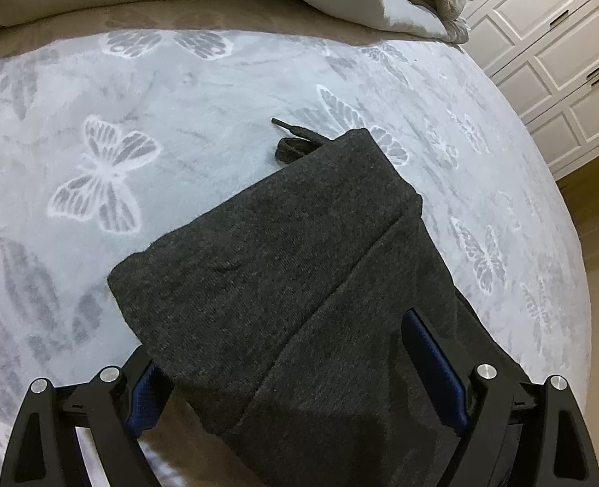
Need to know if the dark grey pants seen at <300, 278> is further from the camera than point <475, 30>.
no
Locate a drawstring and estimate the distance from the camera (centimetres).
<294, 144>, 17.2 centimetres
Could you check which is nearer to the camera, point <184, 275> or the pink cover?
pink cover not visible
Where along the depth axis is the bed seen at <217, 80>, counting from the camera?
17.3 centimetres
